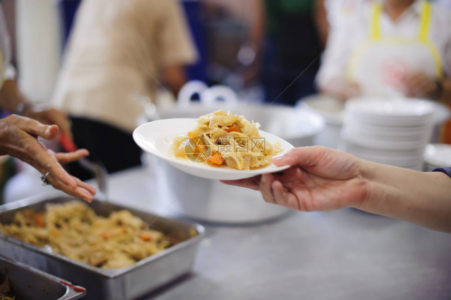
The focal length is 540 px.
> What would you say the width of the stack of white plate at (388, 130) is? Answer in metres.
0.179 metres
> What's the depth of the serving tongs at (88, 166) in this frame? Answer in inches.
41.1 inches
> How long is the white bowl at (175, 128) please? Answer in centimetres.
22.7 centimetres
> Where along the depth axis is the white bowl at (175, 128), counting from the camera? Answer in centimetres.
82.0 centimetres
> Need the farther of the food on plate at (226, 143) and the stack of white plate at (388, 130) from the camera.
the stack of white plate
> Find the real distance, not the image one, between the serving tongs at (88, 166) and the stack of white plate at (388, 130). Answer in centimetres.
60.4 centimetres
